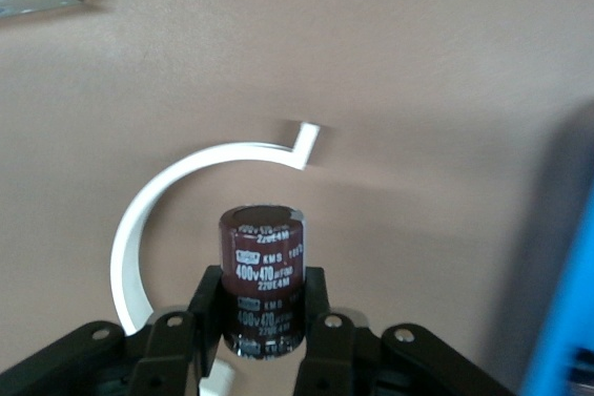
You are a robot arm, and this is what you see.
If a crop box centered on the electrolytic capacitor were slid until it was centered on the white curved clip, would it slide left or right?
Left
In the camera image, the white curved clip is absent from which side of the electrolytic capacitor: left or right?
Right
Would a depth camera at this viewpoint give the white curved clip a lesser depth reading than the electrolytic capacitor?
No
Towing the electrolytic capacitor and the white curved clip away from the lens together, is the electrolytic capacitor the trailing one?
Yes
